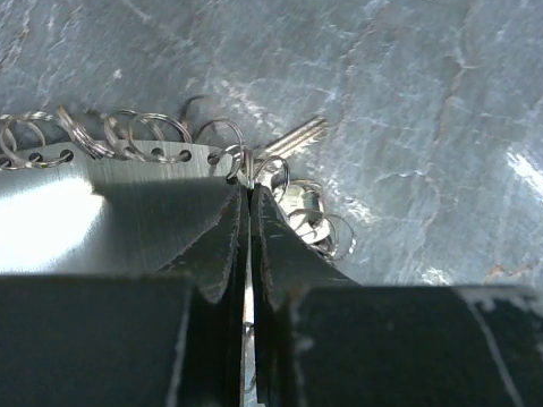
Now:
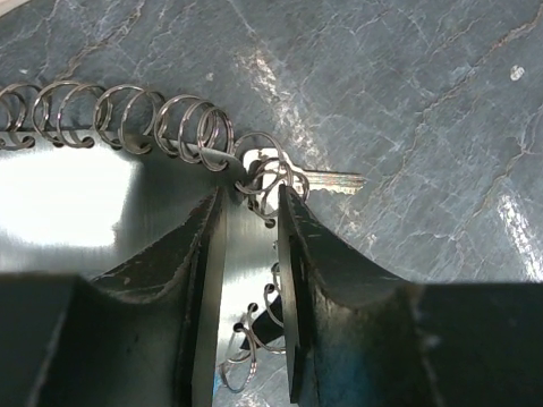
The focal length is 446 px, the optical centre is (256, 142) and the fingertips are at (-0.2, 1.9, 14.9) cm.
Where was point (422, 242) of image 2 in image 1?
[389, 185]
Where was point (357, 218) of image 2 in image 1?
[314, 177]
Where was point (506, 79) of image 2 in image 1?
[422, 1]
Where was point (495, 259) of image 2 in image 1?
[472, 182]
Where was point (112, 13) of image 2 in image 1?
out of view
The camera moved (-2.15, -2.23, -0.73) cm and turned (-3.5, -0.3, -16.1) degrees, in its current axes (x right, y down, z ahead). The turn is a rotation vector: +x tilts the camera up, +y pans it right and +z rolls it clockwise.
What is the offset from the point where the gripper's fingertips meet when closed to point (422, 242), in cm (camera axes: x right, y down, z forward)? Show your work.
Match in image 1: (389, 185)
Lens distortion: small
Without the rotation = (389, 185) rotated by (3.5, 0.3, 16.1) degrees = (377, 193)
Parallax in y = 193 − 242 = -49 px
Pixels from centre = 193 − 142 = 51 px
Depth = (focal length × move down − pixels from centre × move ahead) ÷ parallax = (446 × (-2.23) − 51 × (-0.73)) ÷ (-49) = (-994.58 − (-37.23)) ÷ (-49) = -957.35 ÷ (-49) = 19.5 cm
Right of the camera = (x − centre x) × depth ÷ focal length = (422 − 256) × 19.5 ÷ 446 = 7.3 cm
Down from the camera = (y − centre y) × depth ÷ focal length = (242 − 142) × 19.5 ÷ 446 = 4.4 cm
From the fingertips = (right, down, depth) − fingertips = (7.3, 4.4, 19.5) − (-0.2, 1.9, 14.9) = (7.5, 2.5, 4.6) cm
Between the fingers? no
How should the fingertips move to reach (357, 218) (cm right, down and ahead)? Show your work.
Match in image 1: (314, 177)
Lens distortion: small
Without the rotation = (314, 177) rotated by (3.5, 0.3, 16.1) degrees = (308, 165)
Parallax in y = 165 − 218 = -53 px
Pixels from centre = 165 − 142 = 23 px
Depth = (focal length × move down − pixels from centre × move ahead) ÷ parallax = (446 × (-2.23) − 23 × (-0.73)) ÷ (-53) = (-994.58 − (-16.79)) ÷ (-53) = -977.79 ÷ (-53) = 18.4 cm
Right of the camera = (x − centre x) × depth ÷ focal length = (357 − 256) × 18.4 ÷ 446 = 4.2 cm
Down from the camera = (y − centre y) × depth ÷ focal length = (218 − 142) × 18.4 ÷ 446 = 3.1 cm
From the fingertips = (right, down, depth) − fingertips = (4.2, 3.1, 18.4) − (-0.2, 1.9, 14.9) = (4.4, 1.2, 3.5) cm
Between the fingers? no
